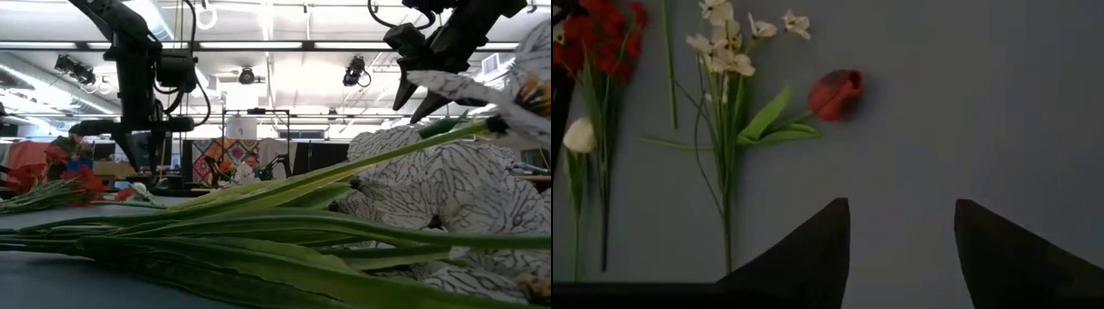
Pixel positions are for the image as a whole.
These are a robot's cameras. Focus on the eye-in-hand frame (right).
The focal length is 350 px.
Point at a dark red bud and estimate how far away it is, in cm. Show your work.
Location: (836, 94)
Edges: (817, 117), (852, 69)
Size in pixels = √((852 − 817)² + (117 − 69)²) = 59 px
Physical size ≈ 4.5 cm
Depth = focal length × physical size ÷ size in pixels = 350 × 4.5 ÷ 59 = 26.7 cm
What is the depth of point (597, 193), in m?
0.464
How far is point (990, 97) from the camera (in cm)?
23.4
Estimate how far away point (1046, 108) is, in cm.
21.7
